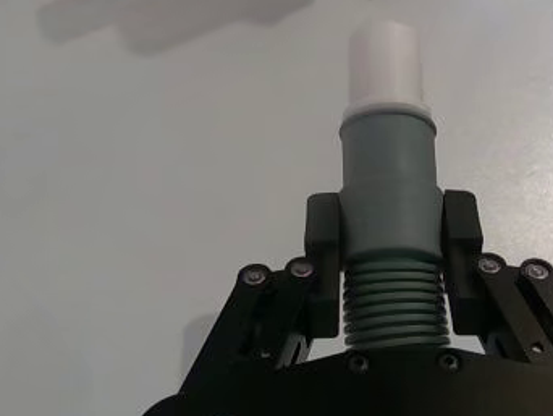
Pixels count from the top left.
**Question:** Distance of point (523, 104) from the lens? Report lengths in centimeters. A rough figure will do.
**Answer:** 29cm.

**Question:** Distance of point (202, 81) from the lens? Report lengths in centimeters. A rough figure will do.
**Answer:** 30cm.

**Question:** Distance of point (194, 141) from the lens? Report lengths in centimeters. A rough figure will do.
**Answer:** 28cm.

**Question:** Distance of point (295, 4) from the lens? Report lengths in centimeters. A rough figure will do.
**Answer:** 32cm.

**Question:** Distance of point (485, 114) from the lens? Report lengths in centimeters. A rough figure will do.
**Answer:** 29cm.

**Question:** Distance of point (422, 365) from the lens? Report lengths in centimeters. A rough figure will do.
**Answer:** 12cm.

